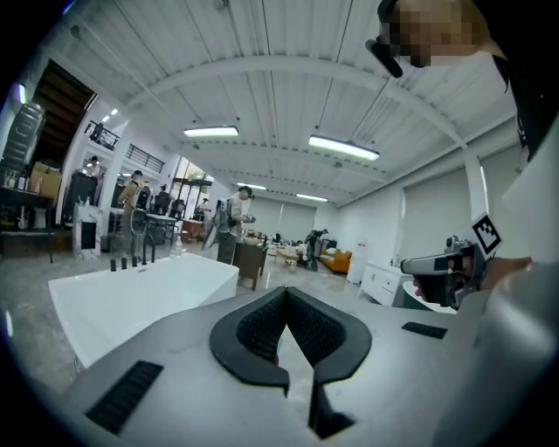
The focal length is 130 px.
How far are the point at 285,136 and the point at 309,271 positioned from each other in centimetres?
360.0

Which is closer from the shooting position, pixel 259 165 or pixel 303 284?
pixel 303 284

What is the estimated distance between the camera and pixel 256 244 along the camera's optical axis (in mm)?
2163

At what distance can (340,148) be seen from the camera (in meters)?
1.87

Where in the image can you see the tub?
(132, 296)

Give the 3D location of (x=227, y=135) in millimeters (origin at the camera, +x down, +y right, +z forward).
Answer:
(-1928, -1220, 2511)

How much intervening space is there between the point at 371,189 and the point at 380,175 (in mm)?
801

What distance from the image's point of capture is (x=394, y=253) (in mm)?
2275

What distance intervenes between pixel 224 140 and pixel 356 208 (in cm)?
459.8

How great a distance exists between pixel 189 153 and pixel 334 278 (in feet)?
18.43

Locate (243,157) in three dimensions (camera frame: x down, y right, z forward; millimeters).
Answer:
(-1850, -1117, 3472)

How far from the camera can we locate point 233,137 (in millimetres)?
2558

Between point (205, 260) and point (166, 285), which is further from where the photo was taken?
point (205, 260)

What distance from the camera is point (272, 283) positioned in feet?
8.22

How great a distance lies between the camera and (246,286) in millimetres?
2135

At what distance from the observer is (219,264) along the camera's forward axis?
142.9 centimetres

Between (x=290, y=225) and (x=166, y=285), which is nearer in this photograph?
(x=166, y=285)

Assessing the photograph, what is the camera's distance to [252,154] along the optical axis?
10.746 feet
